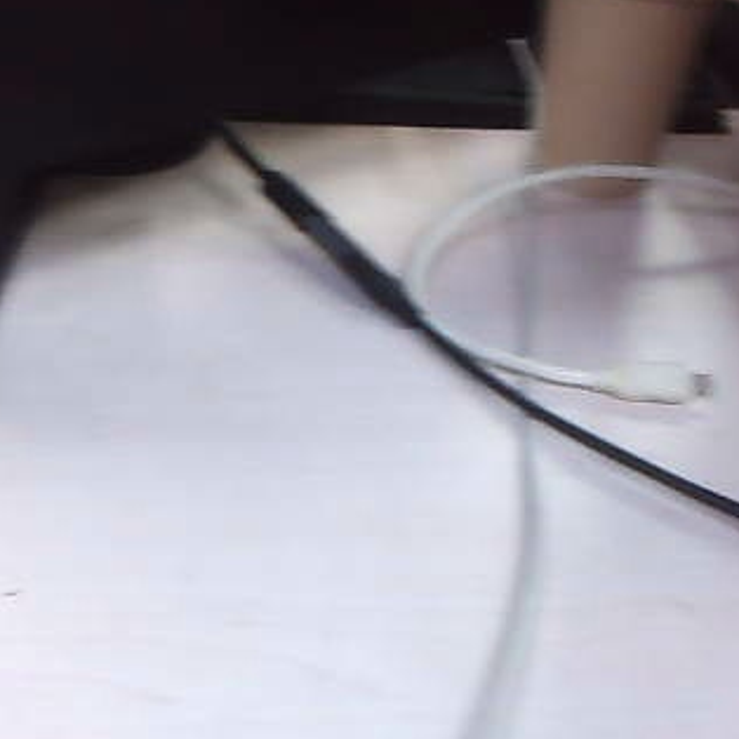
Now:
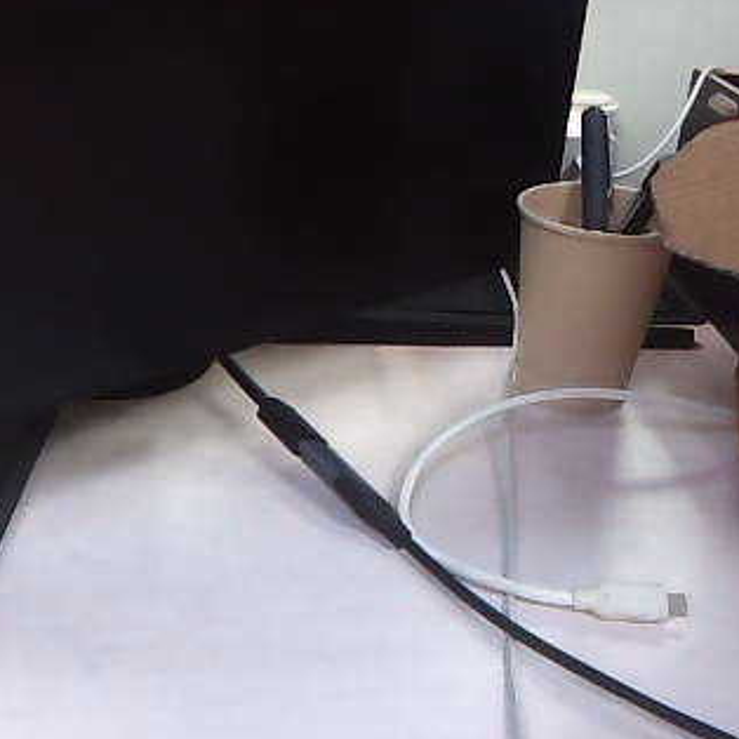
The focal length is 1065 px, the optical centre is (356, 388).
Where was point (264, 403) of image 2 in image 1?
[267, 176]
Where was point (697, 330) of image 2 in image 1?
[728, 116]
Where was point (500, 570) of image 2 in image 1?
[517, 350]
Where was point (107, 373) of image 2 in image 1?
[97, 133]
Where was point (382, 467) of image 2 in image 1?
[393, 245]
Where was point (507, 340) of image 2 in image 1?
[524, 122]
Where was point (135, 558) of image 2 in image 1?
[132, 333]
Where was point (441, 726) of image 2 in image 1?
[453, 498]
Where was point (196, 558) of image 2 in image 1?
[197, 334]
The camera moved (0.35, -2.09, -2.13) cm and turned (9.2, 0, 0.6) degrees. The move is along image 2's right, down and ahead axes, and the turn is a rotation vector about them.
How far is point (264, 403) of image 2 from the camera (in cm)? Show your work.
Same point in image 1: (267, 176)
Lens distortion: small
With the camera's turn undone = (267, 176) rotated by (-9.2, 0, -0.6) degrees = (267, 351)
Disparity in y = 351 − 403 = -52 px
Pixels from centre = 351 − 388 = -37 px
Depth = (focal length × move down − pixels from centre × move ahead) ÷ disparity = (1065 × (-2.09) − (-37) × (-2.13)) ÷ (-52) = (-2225.85 − 78.81) ÷ (-52) = -2304.66 ÷ (-52) = 44.3 cm
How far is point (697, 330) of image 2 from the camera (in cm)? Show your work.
Same point in image 1: (728, 116)
Lens distortion: small
With the camera's turn undone = (728, 116) rotated by (-9.2, 0, -0.6) degrees = (716, 289)
Disparity in y = 289 − 330 = -41 px
Pixels from centre = 289 − 388 = -99 px
Depth = (focal length × move down − pixels from centre × move ahead) ÷ disparity = (1065 × (-2.09) − (-99) × (-2.13)) ÷ (-41) = (-2225.85 − 210.87) ÷ (-41) = -2436.72 ÷ (-41) = 59.4 cm
